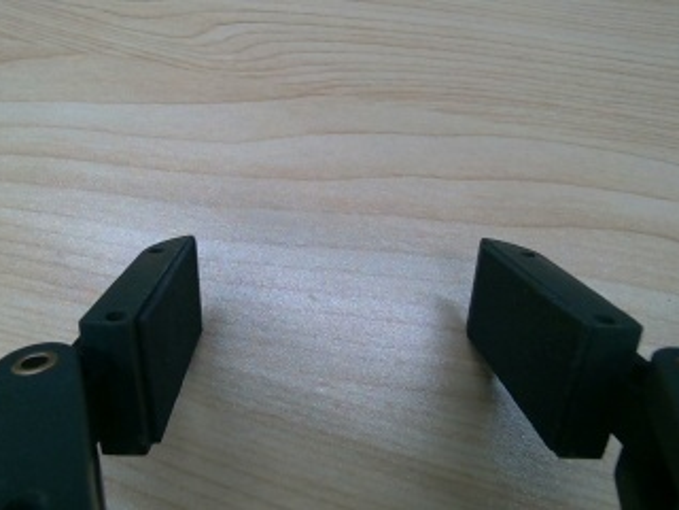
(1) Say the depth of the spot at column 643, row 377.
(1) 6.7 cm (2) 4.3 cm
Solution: (1) 6.7 cm
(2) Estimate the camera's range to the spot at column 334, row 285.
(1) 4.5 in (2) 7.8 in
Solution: (1) 4.5 in
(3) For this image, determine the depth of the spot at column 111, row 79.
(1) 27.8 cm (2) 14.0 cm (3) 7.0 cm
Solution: (2) 14.0 cm
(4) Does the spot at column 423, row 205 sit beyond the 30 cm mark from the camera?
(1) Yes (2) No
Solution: (2) No
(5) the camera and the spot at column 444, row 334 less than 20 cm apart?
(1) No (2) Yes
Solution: (2) Yes
